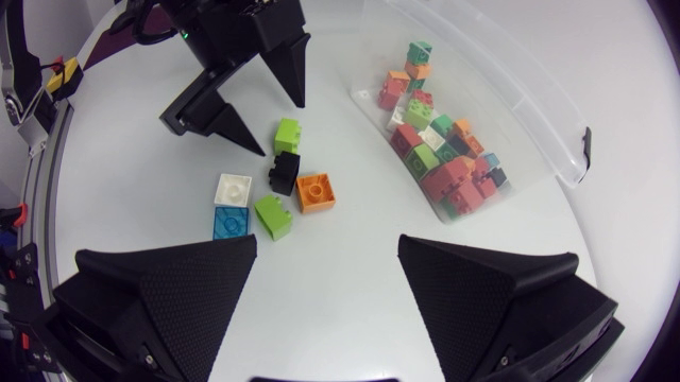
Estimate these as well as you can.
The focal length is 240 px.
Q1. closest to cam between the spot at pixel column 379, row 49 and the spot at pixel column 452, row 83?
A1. spot at pixel column 452, row 83

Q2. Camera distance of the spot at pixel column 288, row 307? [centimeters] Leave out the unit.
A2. 19.2

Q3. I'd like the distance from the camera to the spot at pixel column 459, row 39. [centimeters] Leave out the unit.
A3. 13.5

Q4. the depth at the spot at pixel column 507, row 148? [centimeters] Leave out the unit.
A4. 14.9

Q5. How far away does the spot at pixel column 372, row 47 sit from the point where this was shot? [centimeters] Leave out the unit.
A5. 24.2

